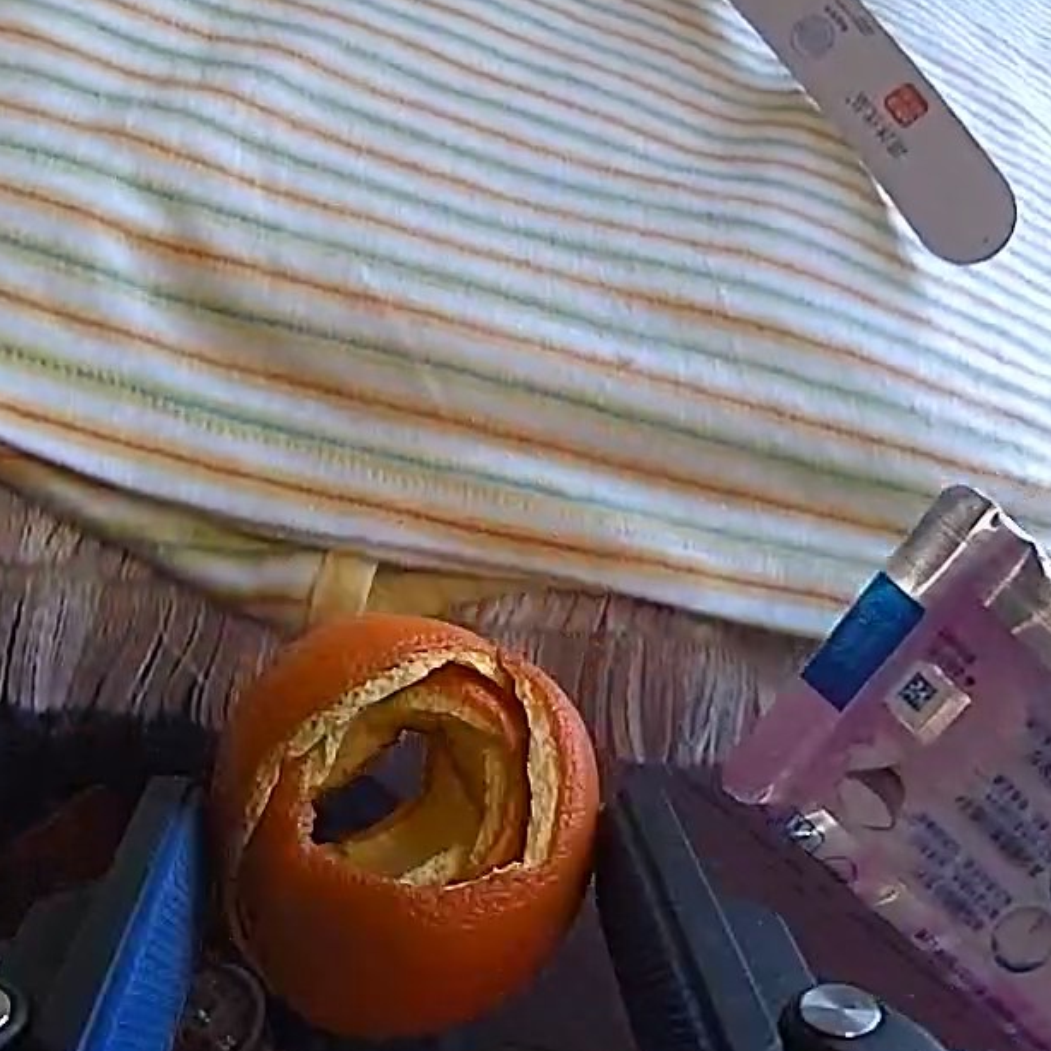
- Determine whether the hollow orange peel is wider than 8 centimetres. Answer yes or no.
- No.
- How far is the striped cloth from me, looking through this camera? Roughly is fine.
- 18 centimetres.
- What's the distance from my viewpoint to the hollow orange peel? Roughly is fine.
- 10 centimetres.
